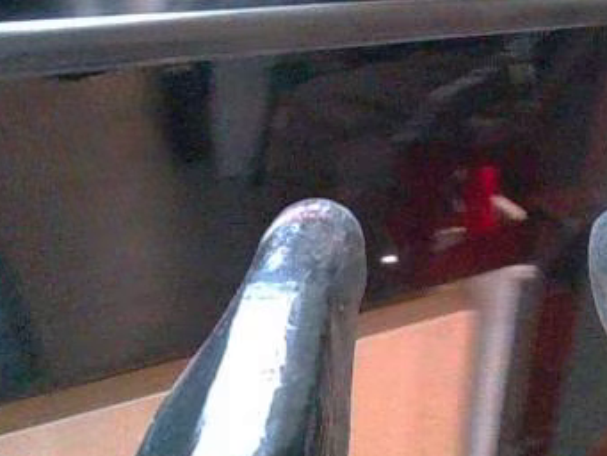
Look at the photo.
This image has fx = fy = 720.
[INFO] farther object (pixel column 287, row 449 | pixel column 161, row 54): Pixel column 161, row 54
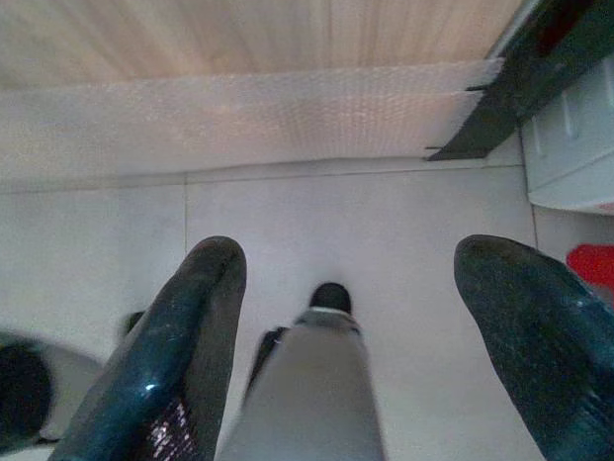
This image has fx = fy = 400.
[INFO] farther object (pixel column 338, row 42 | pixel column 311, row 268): Pixel column 311, row 268
